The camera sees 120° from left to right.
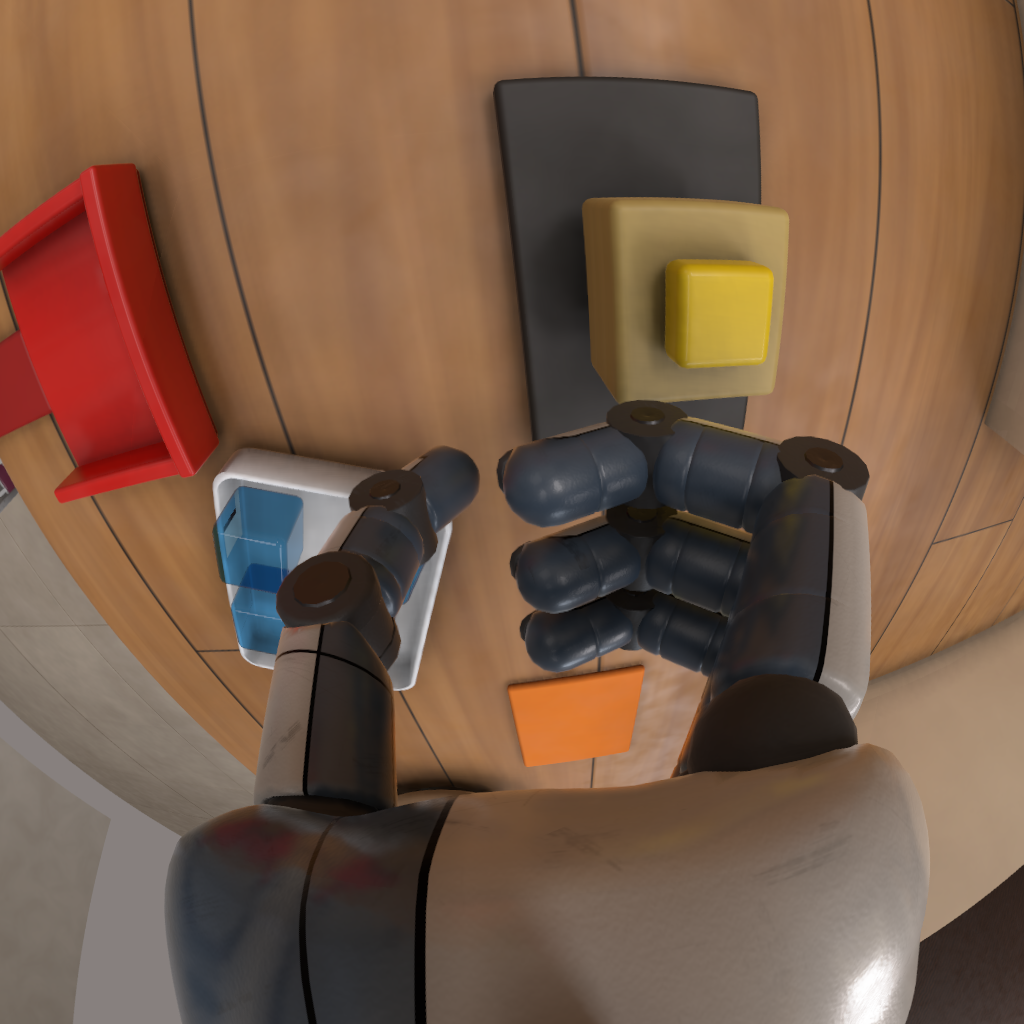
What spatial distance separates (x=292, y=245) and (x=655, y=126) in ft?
0.42

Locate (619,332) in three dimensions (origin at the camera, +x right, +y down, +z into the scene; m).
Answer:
(0.027, -0.045, 0.114)

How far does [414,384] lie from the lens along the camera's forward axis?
17.8cm

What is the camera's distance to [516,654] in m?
0.28

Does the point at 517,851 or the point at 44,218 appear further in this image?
the point at 44,218

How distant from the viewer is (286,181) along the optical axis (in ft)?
0.41

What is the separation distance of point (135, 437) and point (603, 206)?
203 mm

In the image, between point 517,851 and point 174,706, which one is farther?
point 174,706

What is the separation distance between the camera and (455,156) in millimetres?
129

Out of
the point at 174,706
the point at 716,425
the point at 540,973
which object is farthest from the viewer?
the point at 174,706

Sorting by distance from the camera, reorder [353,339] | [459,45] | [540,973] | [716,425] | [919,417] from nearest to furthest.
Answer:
1. [540,973]
2. [716,425]
3. [459,45]
4. [353,339]
5. [919,417]

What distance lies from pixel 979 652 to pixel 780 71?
59.9 centimetres

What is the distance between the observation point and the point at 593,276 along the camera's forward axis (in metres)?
0.12

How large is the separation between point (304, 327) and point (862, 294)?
0.762 ft

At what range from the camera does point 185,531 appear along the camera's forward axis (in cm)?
20.9

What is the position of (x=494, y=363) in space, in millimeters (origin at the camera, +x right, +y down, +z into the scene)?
(-7, -55, 176)

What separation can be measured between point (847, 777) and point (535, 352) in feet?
0.51

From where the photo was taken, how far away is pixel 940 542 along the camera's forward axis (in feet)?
0.87

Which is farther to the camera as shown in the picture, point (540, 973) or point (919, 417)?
point (919, 417)

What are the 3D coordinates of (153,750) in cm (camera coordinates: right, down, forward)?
(-186.2, 123.9, 183.8)

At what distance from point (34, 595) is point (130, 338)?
1.96 meters

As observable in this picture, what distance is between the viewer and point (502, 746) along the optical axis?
0.35 metres

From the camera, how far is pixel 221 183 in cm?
12.2
